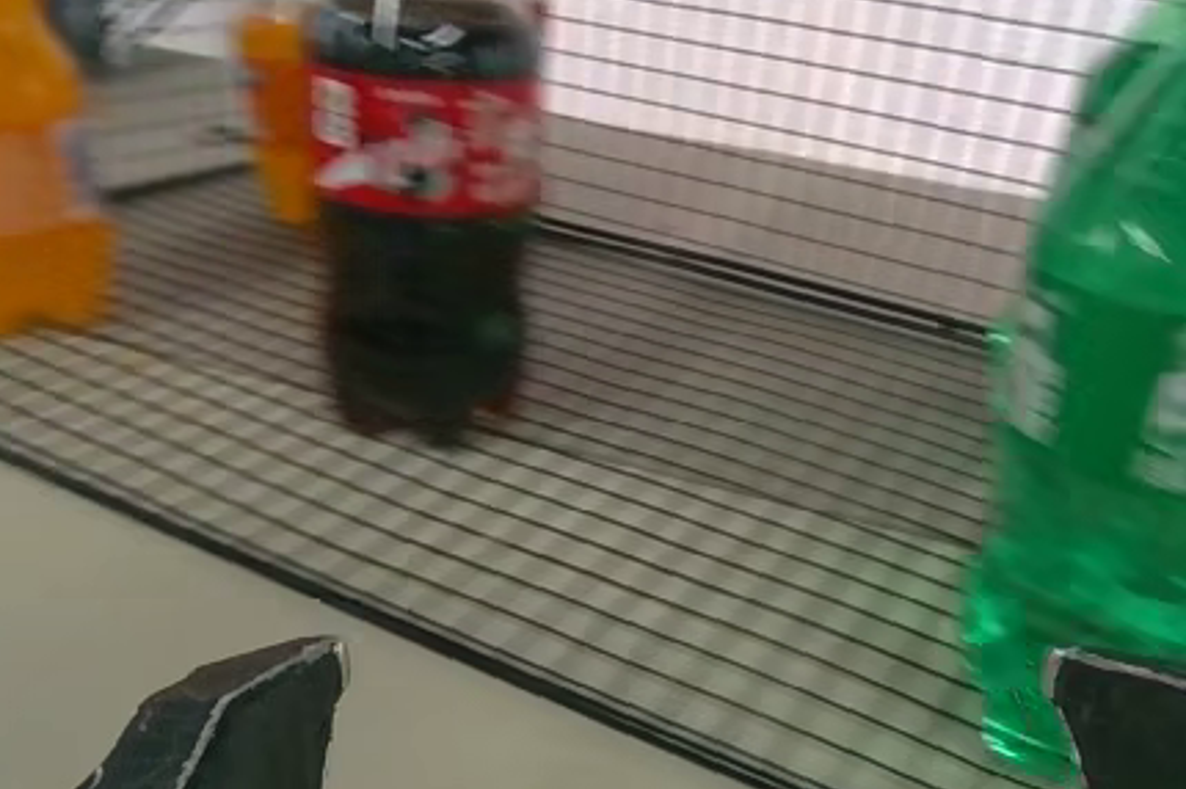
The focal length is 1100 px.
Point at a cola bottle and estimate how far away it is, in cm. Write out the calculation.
Location: (423, 31)
Endpoints: (315, 168), (536, 168)
Size in the image = 536 - 315 = 221 px
Actual size ≈ 5.8 cm
Depth = focal length · actual size / size in the image = 1100 · 5.8 / 221 = 28.9 cm
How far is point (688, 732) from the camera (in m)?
0.226
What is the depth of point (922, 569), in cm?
28.2
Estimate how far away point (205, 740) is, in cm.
7.3
